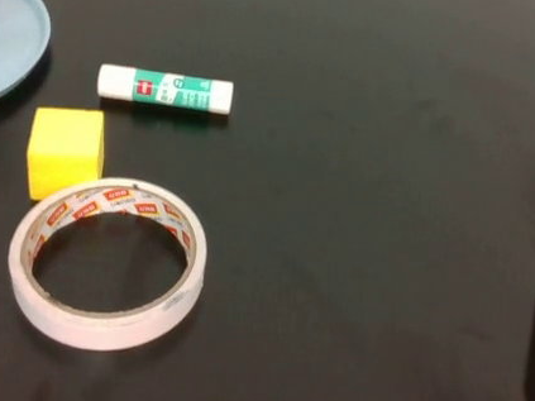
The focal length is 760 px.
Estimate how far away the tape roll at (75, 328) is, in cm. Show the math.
Actual span ≈ 9.0 cm
Edge pixels: (9, 264), (205, 264)
Span in pixels = 205 - 9 = 196 px
Depth = focal length · actual span / span in pixels = 760 · 9.0 / 196 = 34.9 cm
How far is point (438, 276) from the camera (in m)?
0.415
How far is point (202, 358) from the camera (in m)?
0.357
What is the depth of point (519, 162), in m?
0.496
